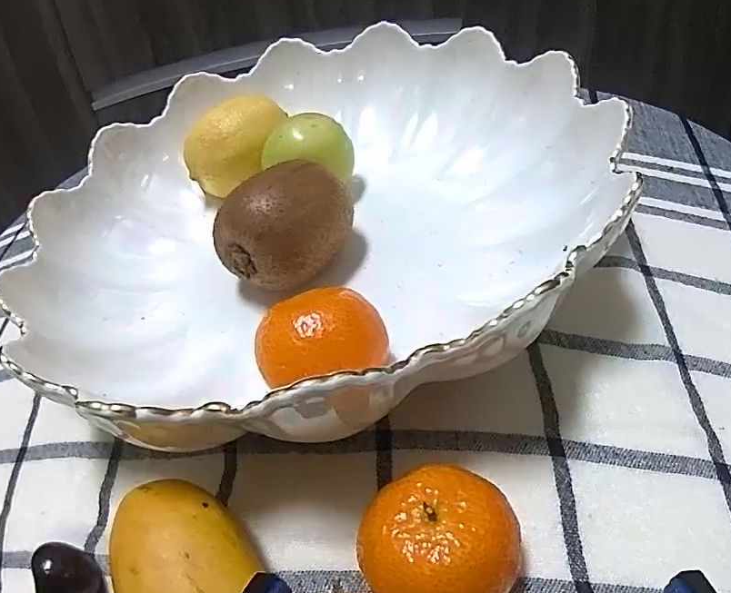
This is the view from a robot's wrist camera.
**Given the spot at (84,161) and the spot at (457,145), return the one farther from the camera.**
spot at (84,161)

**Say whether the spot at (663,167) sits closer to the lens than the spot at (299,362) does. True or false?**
false

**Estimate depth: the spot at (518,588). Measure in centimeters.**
14.8

